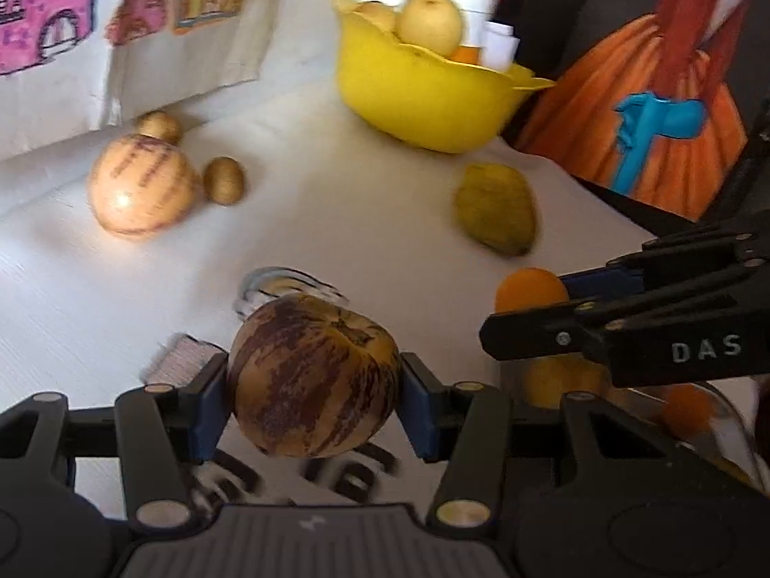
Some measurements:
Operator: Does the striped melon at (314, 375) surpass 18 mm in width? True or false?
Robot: true
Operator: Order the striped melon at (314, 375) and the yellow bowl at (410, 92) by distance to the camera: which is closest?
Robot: the striped melon
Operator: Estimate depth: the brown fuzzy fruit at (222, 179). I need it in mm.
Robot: 277 mm
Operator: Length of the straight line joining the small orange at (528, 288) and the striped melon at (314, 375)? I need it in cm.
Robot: 10.7 cm
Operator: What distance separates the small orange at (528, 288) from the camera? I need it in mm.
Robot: 186 mm
